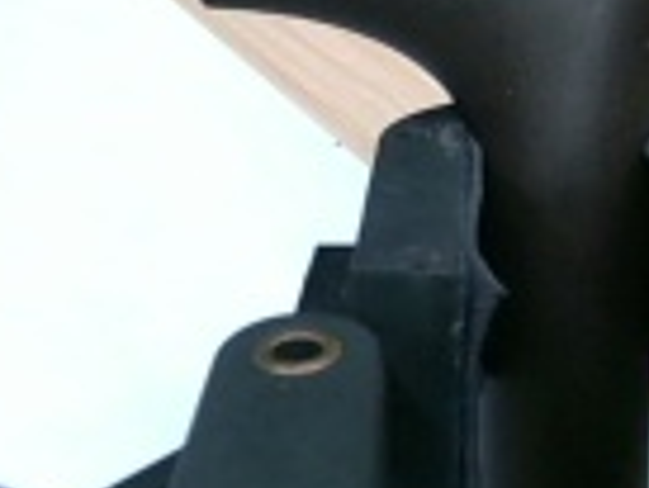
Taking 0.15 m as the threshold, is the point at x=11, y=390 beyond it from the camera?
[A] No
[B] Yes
B
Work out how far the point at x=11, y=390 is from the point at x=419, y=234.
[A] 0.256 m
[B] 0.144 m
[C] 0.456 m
A
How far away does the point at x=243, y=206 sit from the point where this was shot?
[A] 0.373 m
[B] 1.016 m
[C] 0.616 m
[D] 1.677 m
A
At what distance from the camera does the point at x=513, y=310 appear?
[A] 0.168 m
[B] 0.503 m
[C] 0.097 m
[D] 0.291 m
C
